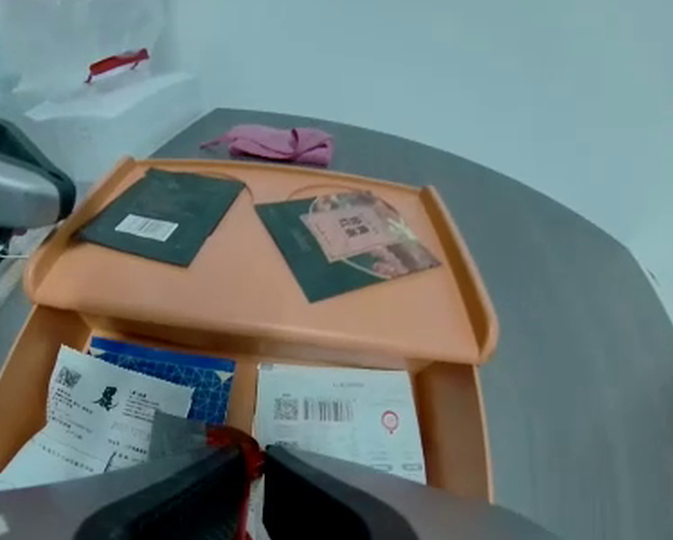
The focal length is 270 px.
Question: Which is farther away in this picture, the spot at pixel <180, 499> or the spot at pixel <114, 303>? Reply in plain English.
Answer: The spot at pixel <114, 303> sits farther back.

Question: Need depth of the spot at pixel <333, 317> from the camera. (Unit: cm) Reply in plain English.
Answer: It's roughly 12.1 cm from the lens.

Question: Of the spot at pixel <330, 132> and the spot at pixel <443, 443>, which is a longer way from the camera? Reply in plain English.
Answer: Looks like the spot at pixel <330, 132>.

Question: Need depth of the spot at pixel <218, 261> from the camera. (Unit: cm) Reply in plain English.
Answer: It's 12.7 cm away.

